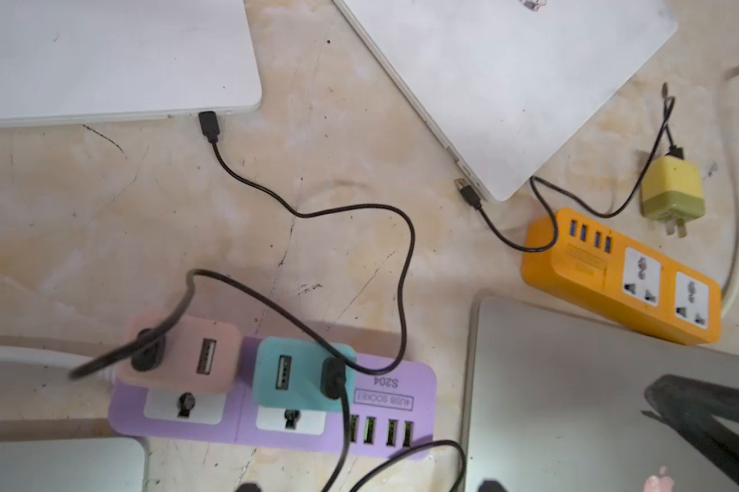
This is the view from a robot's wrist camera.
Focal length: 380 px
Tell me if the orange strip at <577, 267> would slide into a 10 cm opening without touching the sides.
Yes.
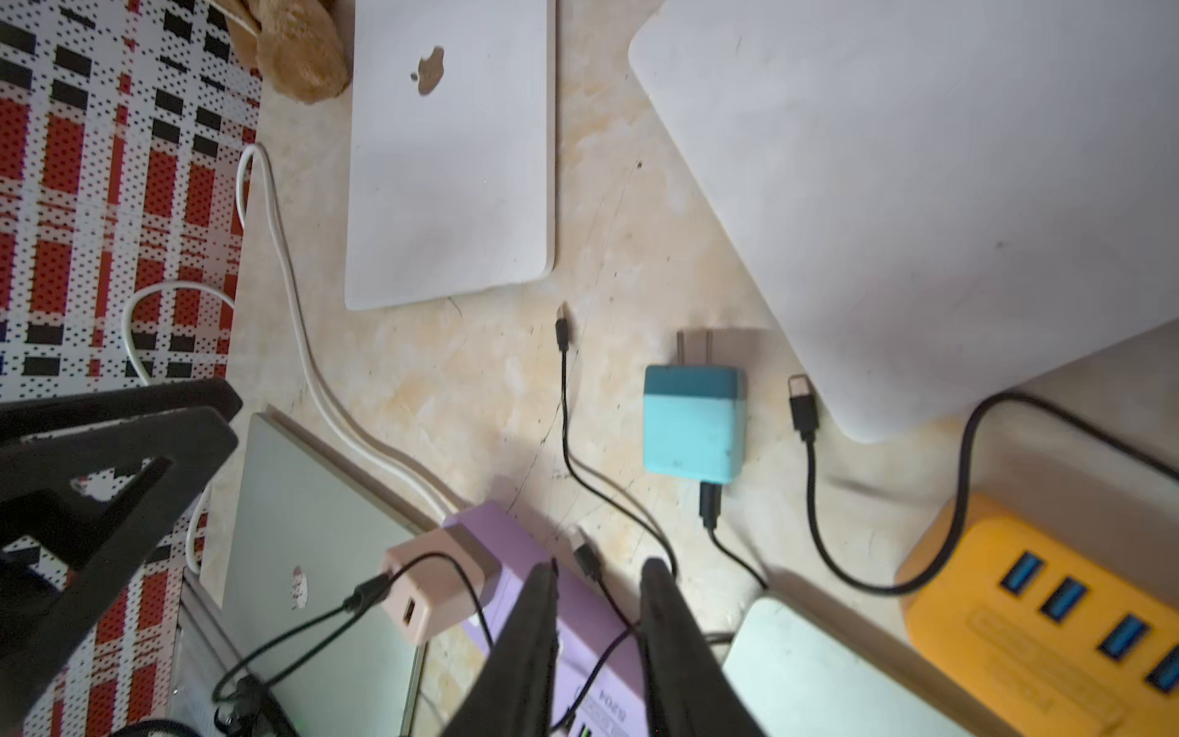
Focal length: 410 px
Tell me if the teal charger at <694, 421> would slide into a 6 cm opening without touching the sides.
Yes.
